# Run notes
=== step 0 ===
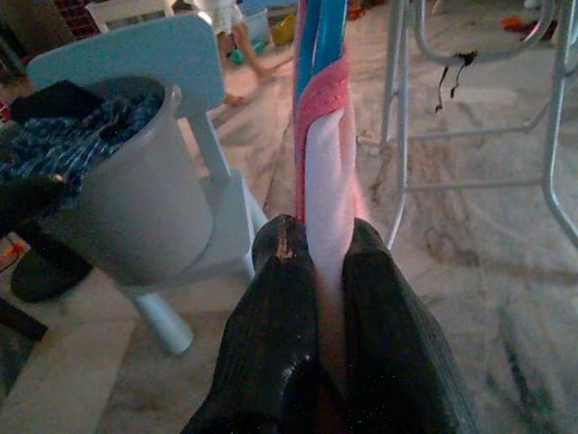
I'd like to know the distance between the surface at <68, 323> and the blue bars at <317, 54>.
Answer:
Approx. 1186 millimetres.
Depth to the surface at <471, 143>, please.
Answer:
Approx. 1178 millimetres.
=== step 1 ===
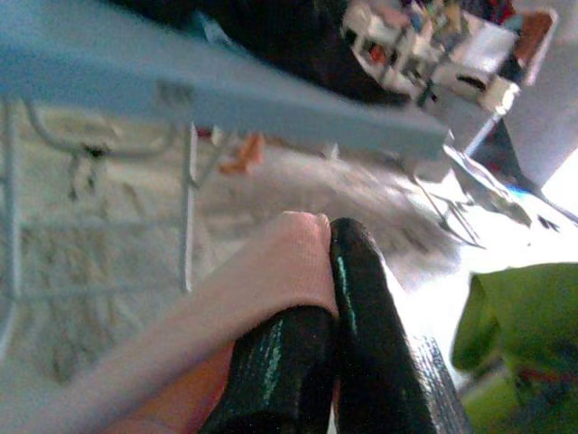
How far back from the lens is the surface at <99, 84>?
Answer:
Approx. 262 millimetres.
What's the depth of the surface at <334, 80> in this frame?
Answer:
Approx. 417 millimetres.
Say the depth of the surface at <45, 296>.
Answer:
Approx. 877 millimetres.
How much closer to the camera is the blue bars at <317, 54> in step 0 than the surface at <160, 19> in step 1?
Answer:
312 millimetres.
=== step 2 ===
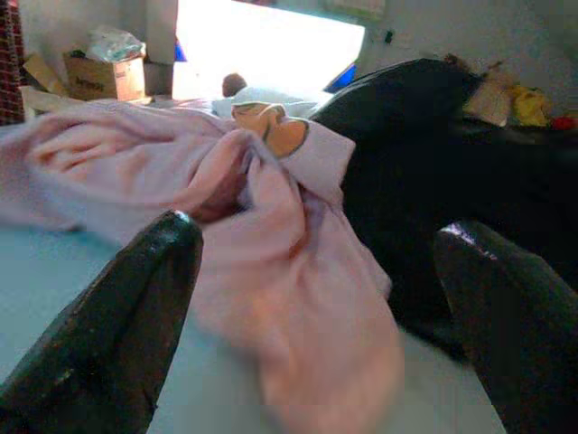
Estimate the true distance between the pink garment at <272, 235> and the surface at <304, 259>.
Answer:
Approx. 23 millimetres.
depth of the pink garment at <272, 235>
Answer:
Approx. 203 millimetres.
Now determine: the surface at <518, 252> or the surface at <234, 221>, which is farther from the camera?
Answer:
The surface at <234, 221>.
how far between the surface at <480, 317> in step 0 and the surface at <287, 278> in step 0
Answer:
Approx. 885 millimetres.
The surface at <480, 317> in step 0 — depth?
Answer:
Approx. 807 millimetres.
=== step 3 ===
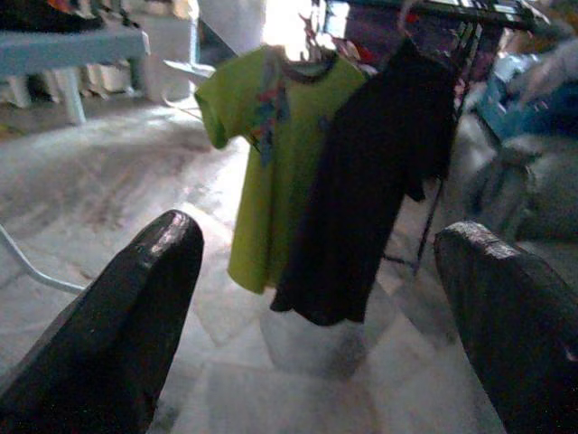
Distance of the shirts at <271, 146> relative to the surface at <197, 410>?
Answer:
Approx. 604 millimetres.
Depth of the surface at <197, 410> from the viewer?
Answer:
Approx. 809 millimetres.
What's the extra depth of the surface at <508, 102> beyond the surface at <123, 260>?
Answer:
Approx. 966 millimetres.
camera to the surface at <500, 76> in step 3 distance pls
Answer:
Approx. 1131 millimetres.
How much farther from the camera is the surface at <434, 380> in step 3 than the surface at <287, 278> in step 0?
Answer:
878 millimetres.
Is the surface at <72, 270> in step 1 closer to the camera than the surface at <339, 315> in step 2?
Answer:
No.
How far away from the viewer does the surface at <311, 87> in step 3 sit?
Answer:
Approx. 670 millimetres.
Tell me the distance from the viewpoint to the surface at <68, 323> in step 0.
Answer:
Approx. 1024 millimetres.
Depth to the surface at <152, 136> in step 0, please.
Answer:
Approx. 524 millimetres.
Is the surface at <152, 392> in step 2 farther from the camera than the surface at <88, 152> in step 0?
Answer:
No.
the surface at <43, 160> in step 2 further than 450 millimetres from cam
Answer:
No.
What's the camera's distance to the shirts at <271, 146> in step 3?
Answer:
Approx. 714 millimetres.
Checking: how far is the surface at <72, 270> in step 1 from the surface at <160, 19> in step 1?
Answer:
Approx. 793 millimetres.
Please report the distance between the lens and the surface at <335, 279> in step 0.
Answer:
Approx. 72 millimetres.
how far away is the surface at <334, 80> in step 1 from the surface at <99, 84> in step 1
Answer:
Approx. 252 millimetres.
